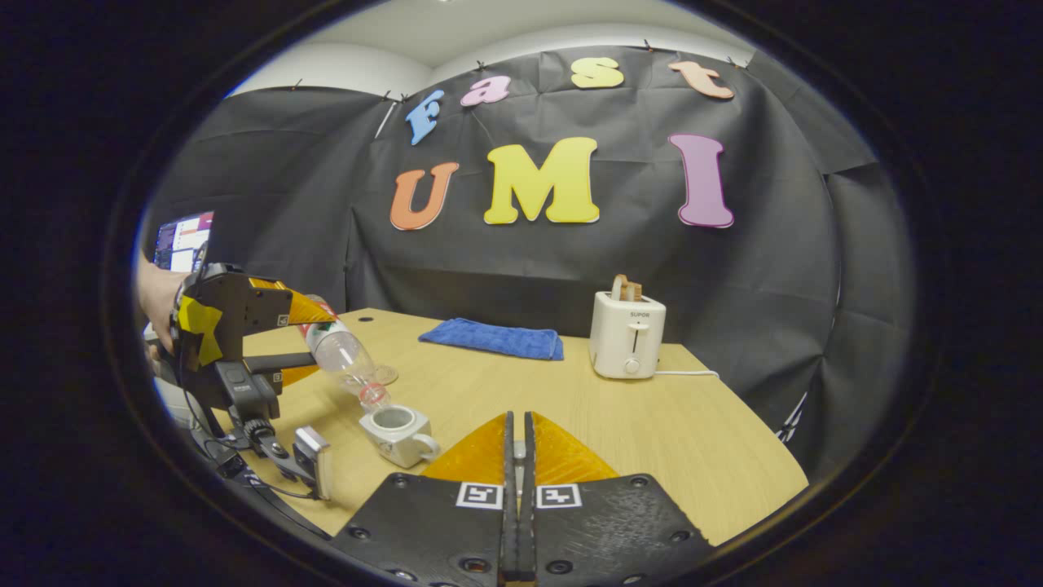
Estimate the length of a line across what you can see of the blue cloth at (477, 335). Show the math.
Real size: about 35.8 cm
Edges: (431, 330), (562, 346)
Size in pixels = sqrt((562 - 431)^2 + (346 - 330)^2) = 132 px
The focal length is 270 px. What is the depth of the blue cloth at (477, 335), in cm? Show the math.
Depth = focal length * real size / size in pixels = 270 * 35.8 / 132 = 73.2 cm
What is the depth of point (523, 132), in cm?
69.9
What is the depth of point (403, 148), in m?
0.982
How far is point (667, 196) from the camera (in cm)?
54.4
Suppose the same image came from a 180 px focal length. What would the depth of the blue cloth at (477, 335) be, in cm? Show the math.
Depth = focal length * real size / size in pixels = 180 * 35.8 / 132 = 48.8 cm
